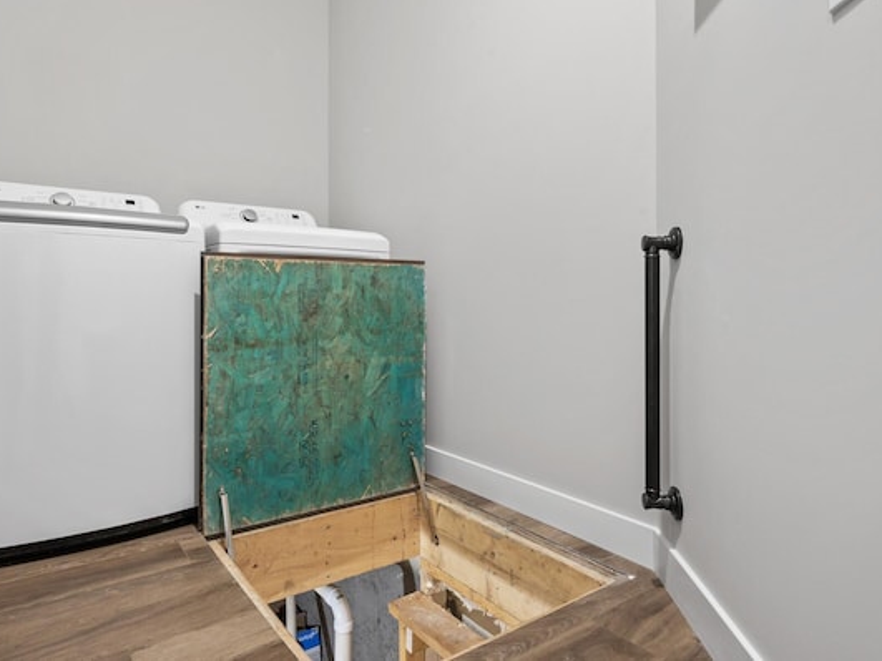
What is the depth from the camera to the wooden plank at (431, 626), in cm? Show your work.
Edges: (398, 639), (484, 639)
Real size parallel to the image plane ~ 26.9 cm
Size in the image = 484 - 398 = 86 px
Focal length ~ 550 px
Depth = focal length * real size / size in the image = 550 * 26.9 / 86 = 172.0 cm
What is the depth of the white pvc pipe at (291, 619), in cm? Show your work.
Edges: (291, 595), (292, 637)
Real size parallel to the image plane ~ 19.5 cm
Size in the image = sqrt((292 - 291)**2 + (637 - 595)**2) = 42 px
Depth = focal length * real size / size in the image = 550 * 19.5 / 42 = 255.4 cm
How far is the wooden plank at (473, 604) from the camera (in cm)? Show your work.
Edges: (418, 562), (515, 628)
Real size parallel to the image plane ~ 36.5 cm
Size in the image = sqrt((515 - 418)**2 + (628 - 562)**2) = 117 px
Depth = focal length * real size / size in the image = 550 * 36.5 / 117 = 171.6 cm
